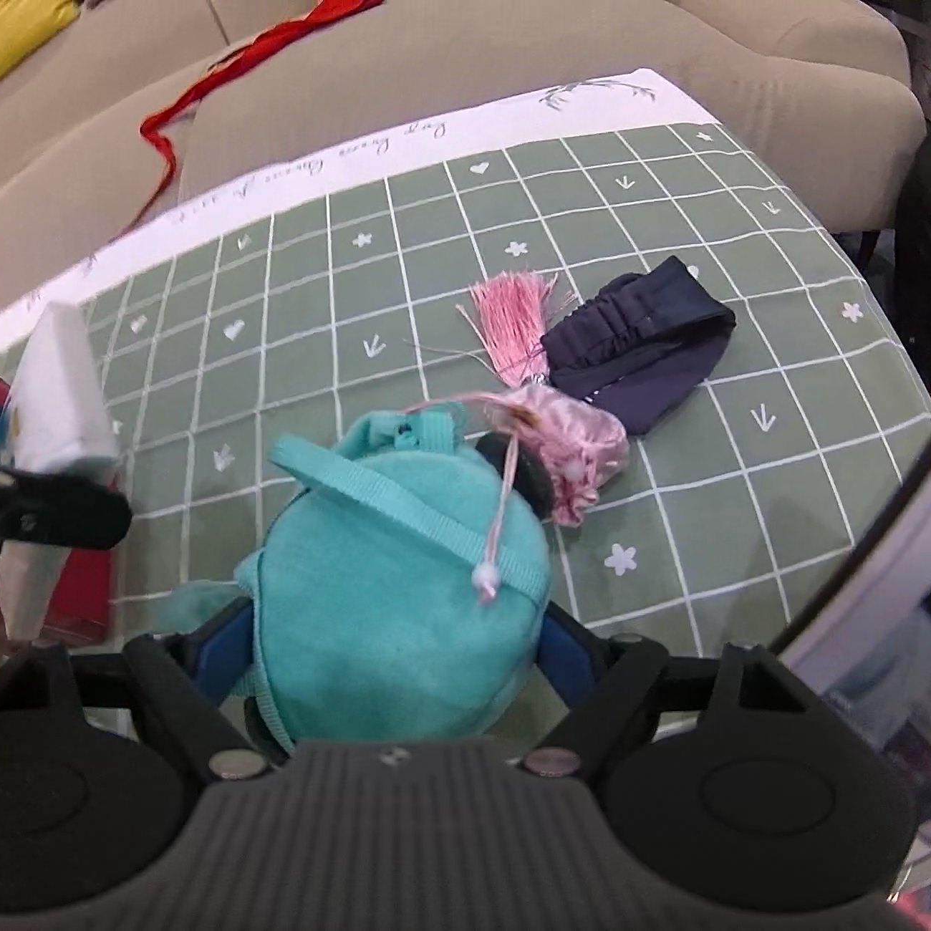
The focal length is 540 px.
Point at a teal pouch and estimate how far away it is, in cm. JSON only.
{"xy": [397, 601], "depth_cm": 13.4}
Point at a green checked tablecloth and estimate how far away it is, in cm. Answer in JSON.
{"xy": [726, 516], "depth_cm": 20.1}
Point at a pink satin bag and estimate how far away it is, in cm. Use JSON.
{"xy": [576, 445], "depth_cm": 19.8}
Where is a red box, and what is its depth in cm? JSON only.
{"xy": [79, 581], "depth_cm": 25.1}
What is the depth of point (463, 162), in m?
0.35
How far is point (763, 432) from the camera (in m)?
0.21
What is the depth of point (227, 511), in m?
0.27
